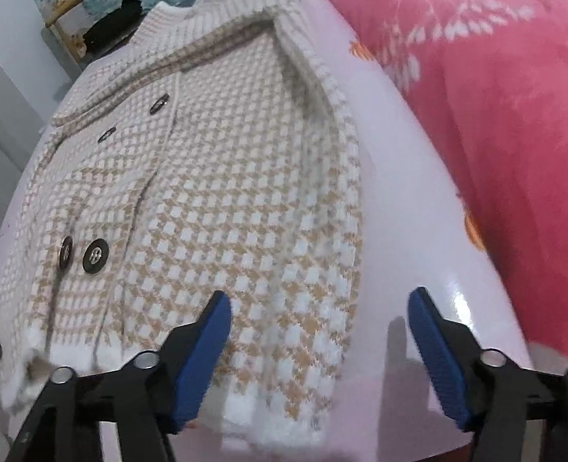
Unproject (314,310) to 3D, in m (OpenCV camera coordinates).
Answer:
(0.012, 0.033, 0.131)

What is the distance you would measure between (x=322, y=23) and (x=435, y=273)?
275 millimetres

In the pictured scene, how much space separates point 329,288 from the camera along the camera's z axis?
0.134 m

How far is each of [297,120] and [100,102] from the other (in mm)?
322

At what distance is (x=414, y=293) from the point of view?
10.5 centimetres

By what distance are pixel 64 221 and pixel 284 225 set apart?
0.187 m

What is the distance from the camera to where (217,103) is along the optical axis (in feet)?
0.893

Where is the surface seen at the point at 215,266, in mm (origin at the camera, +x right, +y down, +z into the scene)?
(-39, 20, 178)

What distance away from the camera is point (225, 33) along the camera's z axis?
0.314 metres

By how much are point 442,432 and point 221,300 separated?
0.110 metres

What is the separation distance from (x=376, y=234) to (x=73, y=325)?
20.0 centimetres

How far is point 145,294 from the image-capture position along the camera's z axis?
0.172m

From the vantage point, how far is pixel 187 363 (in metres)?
0.081

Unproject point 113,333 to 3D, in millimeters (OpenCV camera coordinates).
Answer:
(-102, 61, 164)

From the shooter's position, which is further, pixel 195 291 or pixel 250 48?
pixel 250 48

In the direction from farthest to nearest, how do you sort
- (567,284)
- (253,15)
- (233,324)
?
(253,15) > (233,324) > (567,284)

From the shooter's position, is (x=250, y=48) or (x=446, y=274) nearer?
(x=446, y=274)

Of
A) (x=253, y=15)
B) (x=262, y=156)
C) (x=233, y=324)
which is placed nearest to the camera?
(x=233, y=324)

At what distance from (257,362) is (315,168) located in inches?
4.21

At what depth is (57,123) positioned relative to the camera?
1.252ft

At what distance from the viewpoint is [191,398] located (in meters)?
0.077

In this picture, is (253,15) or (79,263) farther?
(253,15)

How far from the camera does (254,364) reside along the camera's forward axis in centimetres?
14.1
